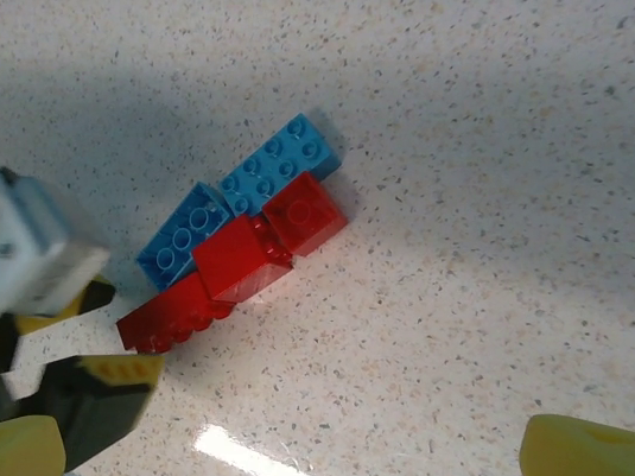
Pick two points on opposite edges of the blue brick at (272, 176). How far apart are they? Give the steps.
True size ~ 6.2 cm
Edge pixels: (232, 209), (321, 138)
Size in the image = sqrt((321 - 232)**2 + (209 - 138)**2) = 114 px
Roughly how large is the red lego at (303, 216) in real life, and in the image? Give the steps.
True size ~ 3.4 cm
Edge pixels: (283, 190), (323, 242)
Size in the image = sqrt((323 - 283)**2 + (242 - 190)**2) = 66 px
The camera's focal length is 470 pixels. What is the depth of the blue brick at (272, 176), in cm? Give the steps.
Depth = focal length * true size / size in the image = 470 * 6.2 / 114 = 25.6 cm
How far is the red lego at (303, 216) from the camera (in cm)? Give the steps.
Depth = focal length * true size / size in the image = 470 * 3.4 / 66 = 24.2 cm
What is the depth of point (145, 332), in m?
0.266
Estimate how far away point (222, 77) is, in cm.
30.2
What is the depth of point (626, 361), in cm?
19.4
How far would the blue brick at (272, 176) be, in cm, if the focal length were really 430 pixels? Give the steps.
Depth = focal length * true size / size in the image = 430 * 6.2 / 114 = 23.4 cm
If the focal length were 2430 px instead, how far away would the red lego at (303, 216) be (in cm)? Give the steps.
Depth = focal length * true size / size in the image = 2430 * 3.4 / 66 = 125.2 cm
